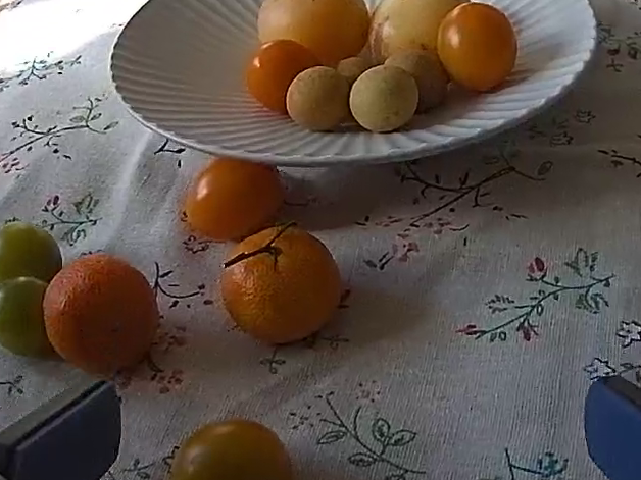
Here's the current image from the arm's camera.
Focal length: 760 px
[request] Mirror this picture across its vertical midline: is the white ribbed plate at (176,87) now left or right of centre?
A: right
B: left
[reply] A
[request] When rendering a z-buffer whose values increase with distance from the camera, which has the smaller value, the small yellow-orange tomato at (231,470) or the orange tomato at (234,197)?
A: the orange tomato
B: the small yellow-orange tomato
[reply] B
